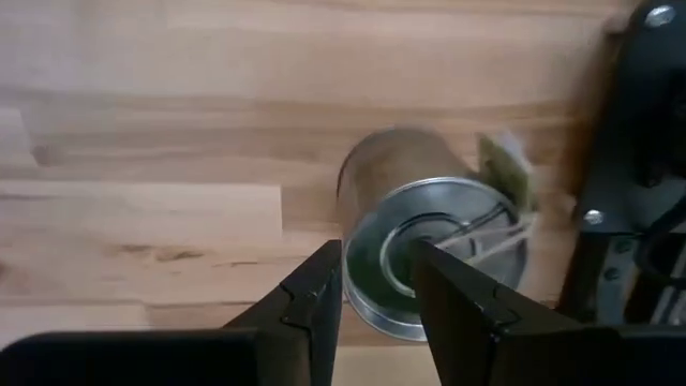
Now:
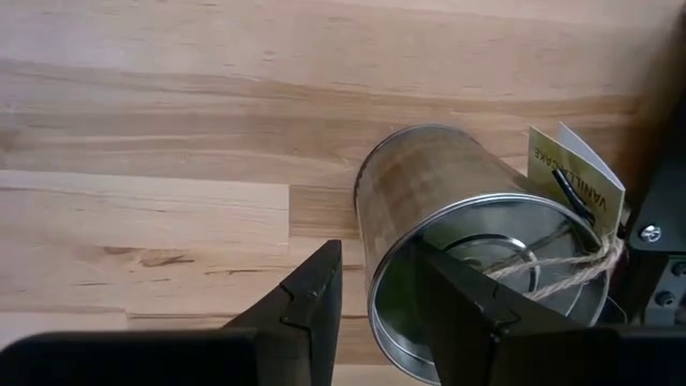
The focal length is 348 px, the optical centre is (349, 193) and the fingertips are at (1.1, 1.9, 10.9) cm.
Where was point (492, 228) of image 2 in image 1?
[437, 208]
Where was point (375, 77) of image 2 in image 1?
[350, 91]
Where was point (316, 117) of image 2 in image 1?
[302, 126]
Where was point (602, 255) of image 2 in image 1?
[520, 226]
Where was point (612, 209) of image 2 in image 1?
[524, 188]
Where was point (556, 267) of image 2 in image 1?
[488, 237]
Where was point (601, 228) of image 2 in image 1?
[520, 205]
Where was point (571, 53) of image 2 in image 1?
[514, 65]
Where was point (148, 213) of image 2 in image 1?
[161, 214]
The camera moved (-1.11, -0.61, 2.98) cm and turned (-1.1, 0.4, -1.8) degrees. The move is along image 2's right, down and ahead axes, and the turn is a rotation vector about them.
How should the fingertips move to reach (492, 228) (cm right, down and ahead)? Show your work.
Same point in image 1: (437, 208)
Lens distortion: small
With the camera's turn undone = (437, 208) rotated by (1.1, -0.4, 1.8) degrees = (434, 204)
Shift in x = 434 - 492 = -58 px
Pixels from centre = 434 - 349 = 85 px
Depth = (focal length * move right - pixels from centre * move ahead) / shift = (348 * (-1.11) - 85 * 2.98) / (-58) = (-386.28 - 253.3) / (-58) = -639.58 / (-58) = 11.0 cm
Right of the camera = (x - centre x) * depth / focal length = (492 - 349) * 11.0 / 348 = 4.5 cm
Down from the camera = (y - centre y) * depth / focal length = (228 - 193) * 11.0 / 348 = 1.1 cm
Offset = (right, down, depth) - fingertips = (4.5, 1.1, 11.0) - (1.1, 1.9, 10.9) = (3.4, -0.8, 0.1) cm
Between the fingers? maybe
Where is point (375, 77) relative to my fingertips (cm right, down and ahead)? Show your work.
Same point in image 1: (350, 91)
Lens distortion: small
With the camera's turn undone = (350, 91) rotated by (1.1, -0.4, 1.8) degrees = (351, 84)
Shift in x = 351 - 375 = -24 px
Pixels from centre = 351 - 349 = 2 px
Depth = (focal length * move right - pixels from centre * move ahead) / shift = (348 * (-1.11) - 2 * 2.98) / (-24) = (-386.28 - 5.96) / (-24) = -392.24 / (-24) = 16.3 cm
Right of the camera = (x - centre x) * depth / focal length = (375 - 349) * 16.3 / 348 = 1.2 cm
Down from the camera = (y - centre y) * depth / focal length = (77 - 193) * 16.3 / 348 = -5.4 cm
Offset = (right, down, depth) - fingertips = (1.2, -5.4, 16.3) - (1.1, 1.9, 10.9) = (0.1, -7.3, 5.4) cm
Between the fingers? no
